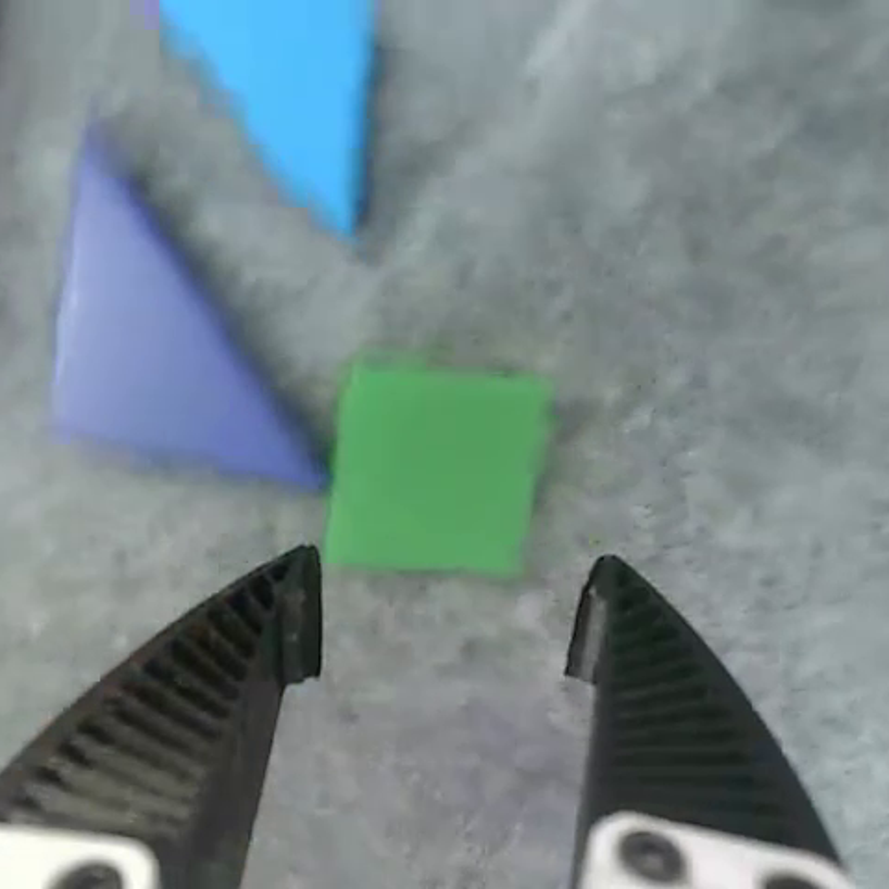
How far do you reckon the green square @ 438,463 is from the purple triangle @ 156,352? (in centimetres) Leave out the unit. 5.0
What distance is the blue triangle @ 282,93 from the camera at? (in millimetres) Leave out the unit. 127
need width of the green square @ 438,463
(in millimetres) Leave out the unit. 35
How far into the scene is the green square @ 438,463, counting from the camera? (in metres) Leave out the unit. 0.141
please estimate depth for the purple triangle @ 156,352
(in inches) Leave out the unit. 5.3
